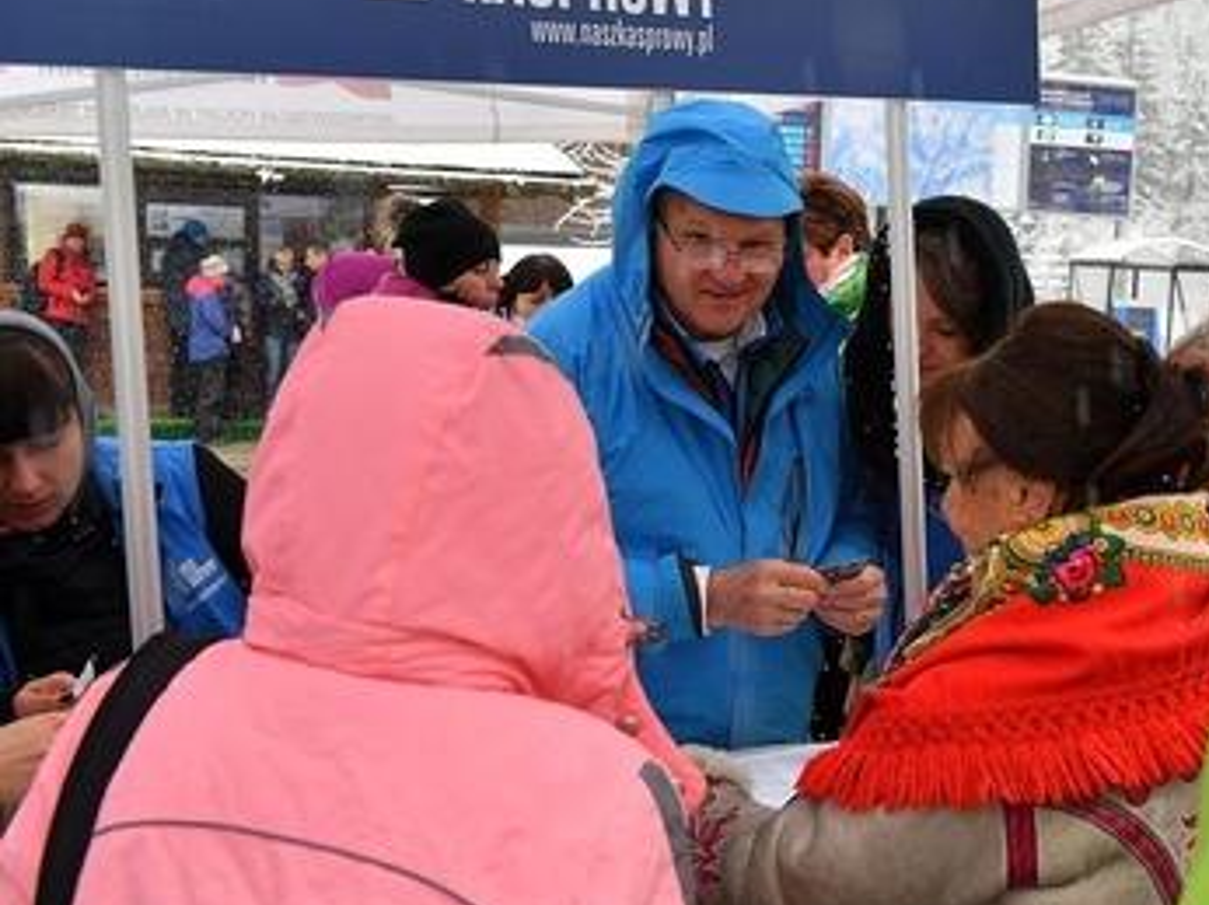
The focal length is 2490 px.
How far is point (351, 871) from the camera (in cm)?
173.4
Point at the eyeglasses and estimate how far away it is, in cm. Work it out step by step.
Position in the image: (718, 253)
Edges: (658, 228), (780, 263)
Size in the image = √((780 − 658)² + (263 − 228)²) = 127 px
True size ≈ 13.2 cm
Distance = focal length × true size ÷ size in the image = 2490 × 13.2 ÷ 127 = 258.8 cm
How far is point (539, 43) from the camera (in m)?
2.324
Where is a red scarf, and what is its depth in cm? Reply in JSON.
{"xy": [1050, 679], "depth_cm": 196.0}
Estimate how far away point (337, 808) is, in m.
1.746
